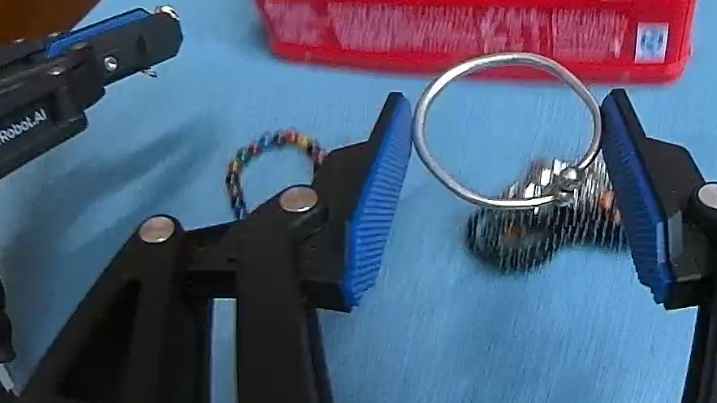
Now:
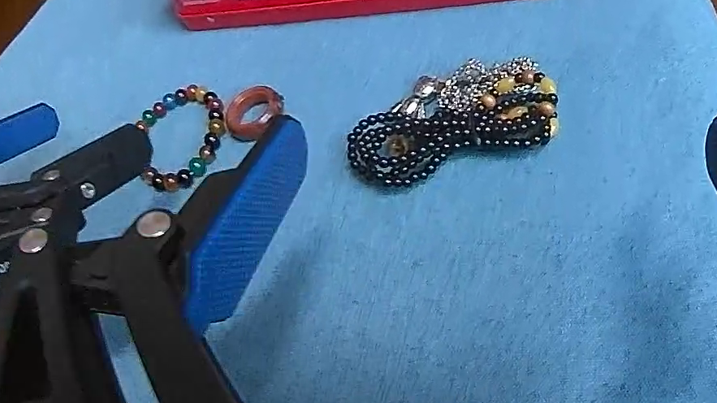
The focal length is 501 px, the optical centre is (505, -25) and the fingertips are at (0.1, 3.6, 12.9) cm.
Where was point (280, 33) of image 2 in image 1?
[385, 84]
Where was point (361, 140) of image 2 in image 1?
[484, 230]
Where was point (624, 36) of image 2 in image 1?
out of view
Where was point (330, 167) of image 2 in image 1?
[445, 241]
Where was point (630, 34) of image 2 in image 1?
out of view
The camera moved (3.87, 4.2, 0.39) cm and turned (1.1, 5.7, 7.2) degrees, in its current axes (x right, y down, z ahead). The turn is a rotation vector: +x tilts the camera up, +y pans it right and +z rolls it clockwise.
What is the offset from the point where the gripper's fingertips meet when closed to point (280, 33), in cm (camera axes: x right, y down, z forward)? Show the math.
Same point in image 1: (385, 84)
Lens distortion: noticeable, but triangulation still works here
With the camera's turn undone = (385, 84) rotated by (-1.1, -5.7, -7.2) degrees = (346, 115)
Parallax in y = 115 - 33 = 82 px
Pixels from centre = 115 - (-25) = 140 px
Depth = (focal length × move down - pixels from centre × move ahead) / parallax = (501 × 4.2 - 140 × 0.39) / 82 = (2104.2 - 54.6) / 82 = 2049.6 / 82 = 25.0 cm
Right of the camera ≈ -12.2 cm
Down from the camera ≈ 3.1 cm
From the fingertips = (right, down, depth) - fingertips = (-12.2, 3.1, 25.0) - (0.1, 3.6, 12.9) = (-12.3, -0.5, 12.1) cm
Between the fingers? no
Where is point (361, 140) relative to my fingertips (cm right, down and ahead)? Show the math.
Same point in image 1: (484, 230)
Lens distortion: too large to triangulate
Depth ≈ 17.2 cm
Right of the camera ≈ -5.3 cm
Down from the camera ≈ 6.1 cm
From the fingertips = (right, down, depth) - fingertips = (-5.3, 6.1, 17.2) - (0.1, 3.6, 12.9) = (-5.4, 2.5, 4.3) cm
Between the fingers? no
